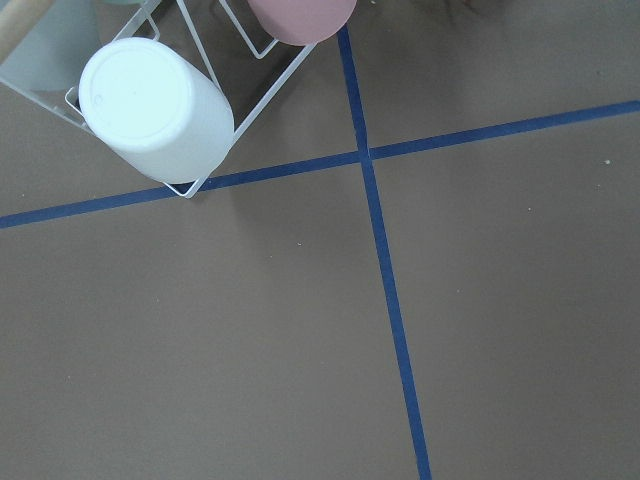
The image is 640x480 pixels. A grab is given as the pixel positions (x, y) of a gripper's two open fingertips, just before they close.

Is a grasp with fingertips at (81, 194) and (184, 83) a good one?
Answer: No

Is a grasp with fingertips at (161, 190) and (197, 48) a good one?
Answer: Yes

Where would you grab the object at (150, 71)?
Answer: [[111, 173], [208, 56]]

